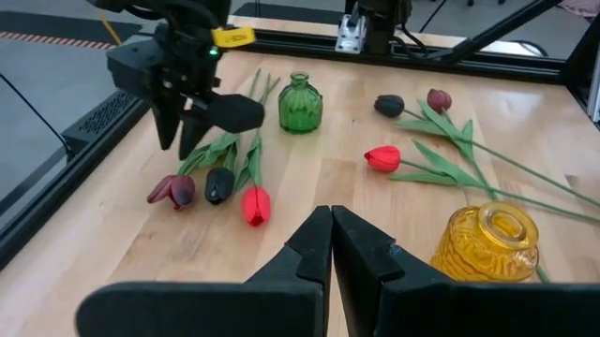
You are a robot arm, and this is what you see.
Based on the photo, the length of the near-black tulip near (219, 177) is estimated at 5 cm.
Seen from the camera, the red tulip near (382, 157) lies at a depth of 40 cm.
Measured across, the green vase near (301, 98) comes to 6 cm.
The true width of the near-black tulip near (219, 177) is 3 cm.
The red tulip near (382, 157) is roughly 4 cm across.
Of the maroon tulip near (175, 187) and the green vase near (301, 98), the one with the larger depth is the green vase.
